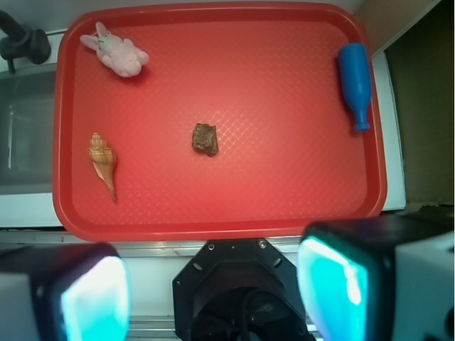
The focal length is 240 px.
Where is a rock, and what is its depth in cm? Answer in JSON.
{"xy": [205, 138], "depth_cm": 27.2}
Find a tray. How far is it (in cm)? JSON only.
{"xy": [213, 220], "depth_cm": 29.1}
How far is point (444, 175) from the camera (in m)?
0.249
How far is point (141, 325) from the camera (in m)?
0.283
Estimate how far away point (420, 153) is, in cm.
28.3
